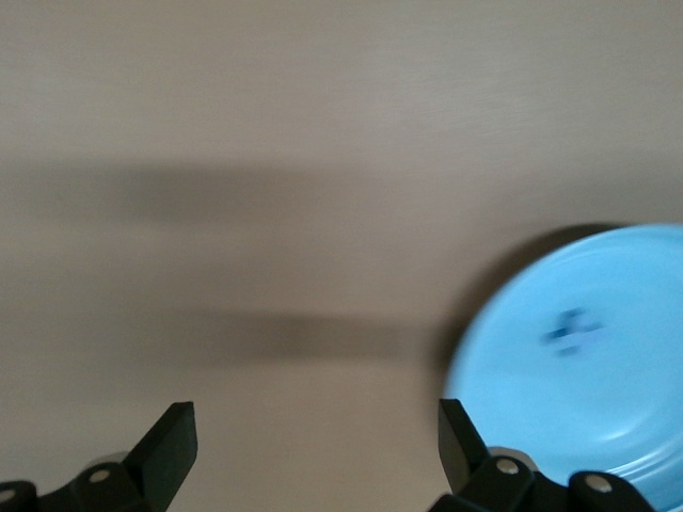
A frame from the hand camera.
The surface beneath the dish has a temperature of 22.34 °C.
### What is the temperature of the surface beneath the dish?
22.34 °C

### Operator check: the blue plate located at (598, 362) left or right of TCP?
right

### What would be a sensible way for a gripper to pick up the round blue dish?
Grasp it gently by its rim and keep it level while lifting.

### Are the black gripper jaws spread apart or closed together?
The jaws are spread apart.

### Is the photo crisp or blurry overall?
The photo looks rather soft and blurry.

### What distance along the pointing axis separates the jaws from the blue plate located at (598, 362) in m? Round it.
0.09

